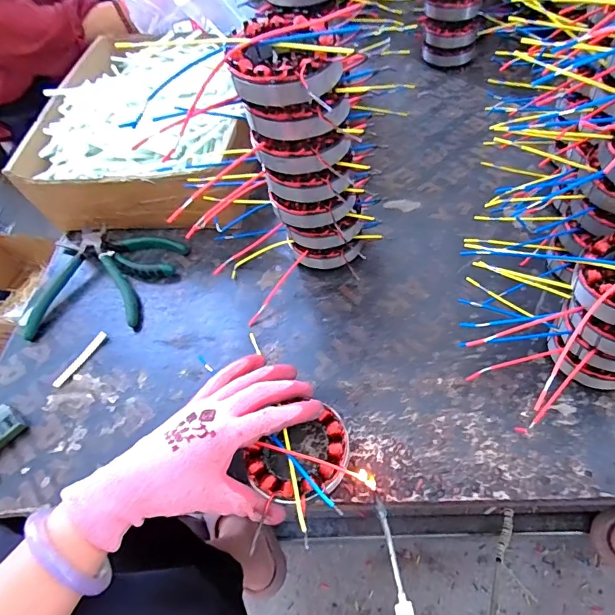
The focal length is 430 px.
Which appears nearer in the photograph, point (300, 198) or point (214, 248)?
point (300, 198)

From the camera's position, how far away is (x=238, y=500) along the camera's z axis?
33.5 cm

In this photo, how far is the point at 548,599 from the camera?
68.2 centimetres

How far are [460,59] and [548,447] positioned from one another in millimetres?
640

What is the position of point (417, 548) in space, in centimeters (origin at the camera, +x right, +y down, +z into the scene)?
(21.9, 47.4, 78.6)

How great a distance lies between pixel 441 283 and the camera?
459mm

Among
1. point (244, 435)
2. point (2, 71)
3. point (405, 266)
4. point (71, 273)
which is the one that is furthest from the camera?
point (2, 71)

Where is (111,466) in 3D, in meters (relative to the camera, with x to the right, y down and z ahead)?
(-0.138, 0.117, 0.335)

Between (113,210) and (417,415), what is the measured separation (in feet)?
1.41

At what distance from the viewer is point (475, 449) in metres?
0.35

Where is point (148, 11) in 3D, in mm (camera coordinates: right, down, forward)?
(-215, -421, 684)

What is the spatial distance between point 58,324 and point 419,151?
1.639ft

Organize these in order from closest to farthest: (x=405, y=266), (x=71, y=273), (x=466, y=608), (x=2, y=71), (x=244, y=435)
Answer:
1. (x=244, y=435)
2. (x=405, y=266)
3. (x=71, y=273)
4. (x=466, y=608)
5. (x=2, y=71)

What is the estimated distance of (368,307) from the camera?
1.512 feet

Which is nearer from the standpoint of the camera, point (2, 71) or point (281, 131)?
point (281, 131)

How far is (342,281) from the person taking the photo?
1.605 ft

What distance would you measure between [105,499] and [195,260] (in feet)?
0.99

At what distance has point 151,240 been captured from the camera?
0.57 m

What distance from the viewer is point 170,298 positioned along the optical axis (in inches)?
20.32

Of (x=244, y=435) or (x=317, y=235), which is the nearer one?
(x=244, y=435)

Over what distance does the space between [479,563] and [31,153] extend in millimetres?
931

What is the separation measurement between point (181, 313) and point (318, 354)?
0.16 m

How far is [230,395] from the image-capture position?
362 millimetres
